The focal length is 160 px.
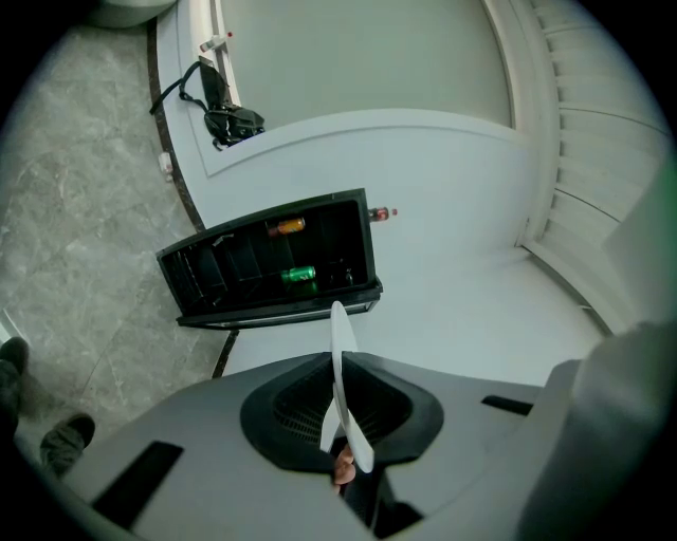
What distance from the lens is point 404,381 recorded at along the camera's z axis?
0.191 ft

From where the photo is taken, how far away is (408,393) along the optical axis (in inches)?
2.02

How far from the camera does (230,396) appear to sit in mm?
40

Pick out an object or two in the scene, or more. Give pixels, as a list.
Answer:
- green can (296, 276)
